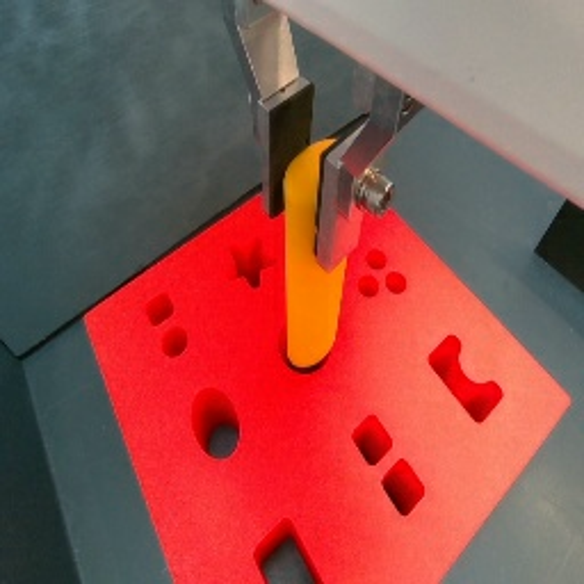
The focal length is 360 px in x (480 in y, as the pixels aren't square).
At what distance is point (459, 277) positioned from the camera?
31.8 centimetres

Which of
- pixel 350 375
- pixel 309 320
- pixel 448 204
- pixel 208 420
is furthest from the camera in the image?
pixel 448 204

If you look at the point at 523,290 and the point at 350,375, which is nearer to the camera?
the point at 350,375

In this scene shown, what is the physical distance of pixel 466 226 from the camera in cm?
34.4

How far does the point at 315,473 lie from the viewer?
0.201 metres

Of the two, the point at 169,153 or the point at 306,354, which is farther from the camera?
the point at 169,153

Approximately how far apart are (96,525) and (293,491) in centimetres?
14.2

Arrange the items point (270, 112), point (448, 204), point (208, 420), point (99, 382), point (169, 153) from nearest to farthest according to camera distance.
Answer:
1. point (270, 112)
2. point (208, 420)
3. point (99, 382)
4. point (169, 153)
5. point (448, 204)

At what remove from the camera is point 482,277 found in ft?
1.042

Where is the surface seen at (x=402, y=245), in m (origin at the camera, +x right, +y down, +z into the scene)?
(0.089, -0.028, 0.271)

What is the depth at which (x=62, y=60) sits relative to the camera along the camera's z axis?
0.940 feet

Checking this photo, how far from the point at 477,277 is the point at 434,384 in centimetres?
13.6

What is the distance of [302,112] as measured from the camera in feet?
0.449

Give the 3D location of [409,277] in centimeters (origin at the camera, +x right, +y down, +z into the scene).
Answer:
(9.0, -0.9, 25.8)

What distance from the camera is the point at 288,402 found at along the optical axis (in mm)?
220

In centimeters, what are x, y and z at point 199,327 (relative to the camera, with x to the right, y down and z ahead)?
(-5.9, 1.7, 24.5)

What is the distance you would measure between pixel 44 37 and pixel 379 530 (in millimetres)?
356

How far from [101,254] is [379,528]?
0.273 m

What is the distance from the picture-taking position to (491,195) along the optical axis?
1.189 feet

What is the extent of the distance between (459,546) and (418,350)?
0.282 ft

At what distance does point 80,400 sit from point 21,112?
176 mm

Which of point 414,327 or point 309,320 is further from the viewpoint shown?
point 414,327

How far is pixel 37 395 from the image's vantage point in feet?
0.925
